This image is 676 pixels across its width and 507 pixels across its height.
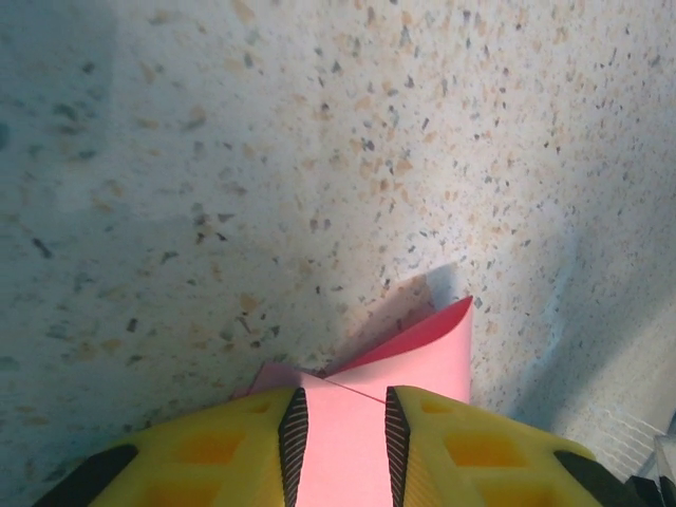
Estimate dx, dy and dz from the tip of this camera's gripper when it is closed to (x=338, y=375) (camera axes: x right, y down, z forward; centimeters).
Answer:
(-0.1, -0.5, 0.6)

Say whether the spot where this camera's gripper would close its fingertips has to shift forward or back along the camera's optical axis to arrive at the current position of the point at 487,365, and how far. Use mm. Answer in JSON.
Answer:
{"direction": "forward", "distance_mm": 55}

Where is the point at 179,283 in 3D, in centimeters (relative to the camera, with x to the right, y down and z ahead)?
(-2.6, 0.5, 6.8)

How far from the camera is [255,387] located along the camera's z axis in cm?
8.5

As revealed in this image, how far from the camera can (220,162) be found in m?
0.066

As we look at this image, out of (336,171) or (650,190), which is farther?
(650,190)

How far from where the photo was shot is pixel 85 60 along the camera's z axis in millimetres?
51

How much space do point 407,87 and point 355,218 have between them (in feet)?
0.095

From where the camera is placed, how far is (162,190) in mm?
62

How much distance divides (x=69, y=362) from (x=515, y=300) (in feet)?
0.439

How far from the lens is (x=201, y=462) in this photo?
0.218ft

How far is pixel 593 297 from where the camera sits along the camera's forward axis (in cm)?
19.5

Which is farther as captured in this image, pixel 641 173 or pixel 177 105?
pixel 641 173

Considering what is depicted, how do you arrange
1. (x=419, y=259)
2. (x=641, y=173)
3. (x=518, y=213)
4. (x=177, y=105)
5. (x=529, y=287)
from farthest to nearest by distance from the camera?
(x=641, y=173)
(x=529, y=287)
(x=518, y=213)
(x=419, y=259)
(x=177, y=105)

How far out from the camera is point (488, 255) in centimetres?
12.5

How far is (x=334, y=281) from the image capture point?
0.294 ft

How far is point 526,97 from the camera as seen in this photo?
112 mm

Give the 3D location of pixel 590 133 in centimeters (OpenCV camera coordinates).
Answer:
(8.8, -4.2, 14.2)

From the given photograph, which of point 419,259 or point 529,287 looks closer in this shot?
point 419,259

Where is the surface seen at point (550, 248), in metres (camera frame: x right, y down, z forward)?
(0.078, -0.002, 0.150)

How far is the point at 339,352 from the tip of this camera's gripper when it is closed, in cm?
1.2

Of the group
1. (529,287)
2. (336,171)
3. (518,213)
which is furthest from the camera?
(529,287)

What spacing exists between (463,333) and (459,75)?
0.070 metres

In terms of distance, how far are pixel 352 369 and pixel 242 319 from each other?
35mm

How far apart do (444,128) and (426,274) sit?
0.037 metres

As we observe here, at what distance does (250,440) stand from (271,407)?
1.2 cm

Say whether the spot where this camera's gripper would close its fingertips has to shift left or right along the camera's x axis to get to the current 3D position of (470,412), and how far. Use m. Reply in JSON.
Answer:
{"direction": "right", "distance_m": 0.023}
